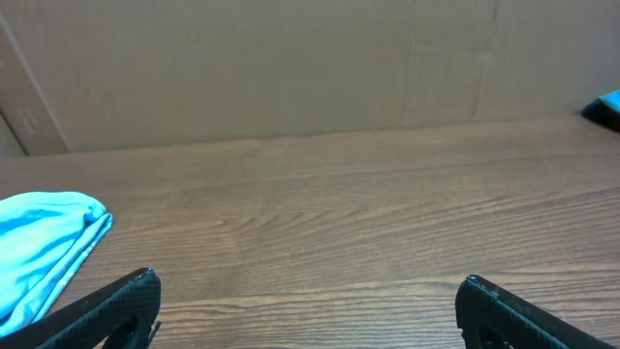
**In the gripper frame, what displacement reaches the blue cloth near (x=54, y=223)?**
It's 290 mm left, 131 mm down and 221 mm forward.

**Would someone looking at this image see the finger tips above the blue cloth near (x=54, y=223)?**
Nope.

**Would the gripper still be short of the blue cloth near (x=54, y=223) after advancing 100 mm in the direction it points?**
yep

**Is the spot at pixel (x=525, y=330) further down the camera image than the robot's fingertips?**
Yep.

